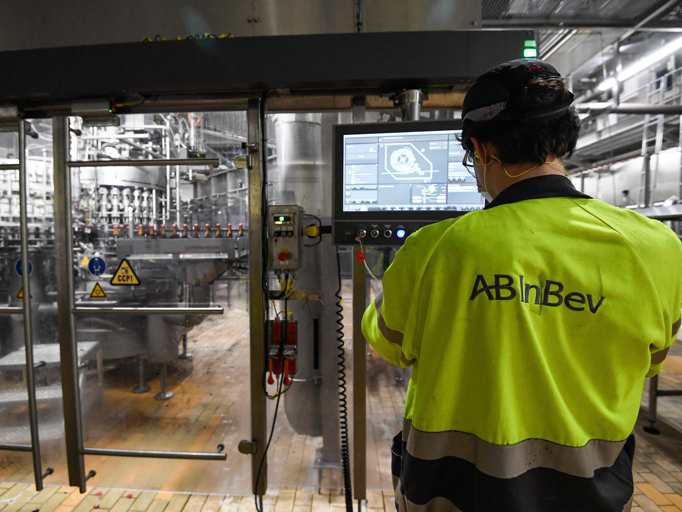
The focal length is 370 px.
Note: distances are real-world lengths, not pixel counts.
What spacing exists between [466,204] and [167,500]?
2442 mm

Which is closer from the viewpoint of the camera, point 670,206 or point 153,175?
point 153,175

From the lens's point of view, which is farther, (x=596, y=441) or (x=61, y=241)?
(x=61, y=241)

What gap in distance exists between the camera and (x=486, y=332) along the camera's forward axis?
0.74 metres

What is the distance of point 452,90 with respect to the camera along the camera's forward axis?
78.6 inches

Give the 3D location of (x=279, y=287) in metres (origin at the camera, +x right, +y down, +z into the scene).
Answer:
(-0.38, 0.20, 2.30)

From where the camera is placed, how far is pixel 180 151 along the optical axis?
2.36m

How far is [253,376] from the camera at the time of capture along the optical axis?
221 cm

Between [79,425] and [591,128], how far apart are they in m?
9.21

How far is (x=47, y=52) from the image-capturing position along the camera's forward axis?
6.03 feet

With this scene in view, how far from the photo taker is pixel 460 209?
1.82 m

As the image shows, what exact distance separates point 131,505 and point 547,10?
490 centimetres

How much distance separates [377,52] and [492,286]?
4.79ft

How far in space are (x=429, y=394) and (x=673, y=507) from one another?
8.65 ft

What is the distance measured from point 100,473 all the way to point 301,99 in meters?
2.66

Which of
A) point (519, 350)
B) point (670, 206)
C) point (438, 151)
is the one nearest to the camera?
point (519, 350)

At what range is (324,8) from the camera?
219 centimetres

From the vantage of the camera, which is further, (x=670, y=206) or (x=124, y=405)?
(x=670, y=206)

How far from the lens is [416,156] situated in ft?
5.93

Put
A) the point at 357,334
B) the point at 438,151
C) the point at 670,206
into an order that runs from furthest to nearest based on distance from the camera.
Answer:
the point at 670,206, the point at 357,334, the point at 438,151

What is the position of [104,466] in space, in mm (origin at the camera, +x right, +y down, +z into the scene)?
(-1540, 1367, 2384)

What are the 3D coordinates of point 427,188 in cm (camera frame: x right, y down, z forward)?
(42, -33, 182)

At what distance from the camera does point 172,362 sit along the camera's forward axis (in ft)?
7.81
